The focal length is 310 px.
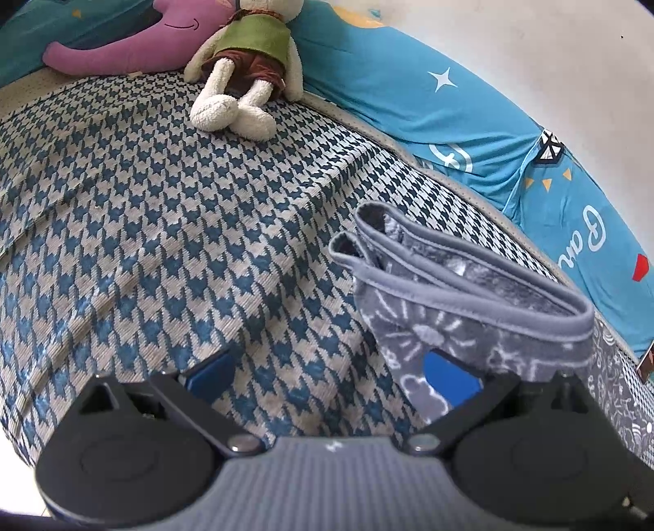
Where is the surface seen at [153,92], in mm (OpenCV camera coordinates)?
(-229, -239, 281)

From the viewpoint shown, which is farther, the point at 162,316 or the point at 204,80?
the point at 204,80

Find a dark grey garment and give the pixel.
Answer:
(469, 327)

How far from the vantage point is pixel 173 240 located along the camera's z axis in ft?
0.636

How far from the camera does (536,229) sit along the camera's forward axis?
0.419m

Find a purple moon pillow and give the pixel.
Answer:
(135, 45)

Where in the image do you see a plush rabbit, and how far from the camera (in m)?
[245,70], 0.304 m

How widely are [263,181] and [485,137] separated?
342mm

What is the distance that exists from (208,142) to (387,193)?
208 millimetres

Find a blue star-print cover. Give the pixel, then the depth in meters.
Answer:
(469,114), 0.380 meters

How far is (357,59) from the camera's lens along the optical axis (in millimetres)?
382

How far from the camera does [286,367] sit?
0.593 feet

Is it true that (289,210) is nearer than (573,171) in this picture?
Yes

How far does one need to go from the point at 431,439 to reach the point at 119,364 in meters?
0.160

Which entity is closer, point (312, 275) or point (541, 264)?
point (312, 275)

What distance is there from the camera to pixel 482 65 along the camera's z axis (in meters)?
0.379

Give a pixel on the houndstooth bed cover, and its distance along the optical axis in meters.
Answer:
(163, 204), 0.212 meters

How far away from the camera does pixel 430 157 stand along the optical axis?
0.423 meters

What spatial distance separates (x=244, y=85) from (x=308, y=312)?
0.300m

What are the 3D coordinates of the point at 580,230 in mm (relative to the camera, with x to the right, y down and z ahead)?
(426, -85, 390)

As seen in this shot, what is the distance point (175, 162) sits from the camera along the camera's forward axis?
243 mm

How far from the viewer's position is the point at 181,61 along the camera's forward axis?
317 mm
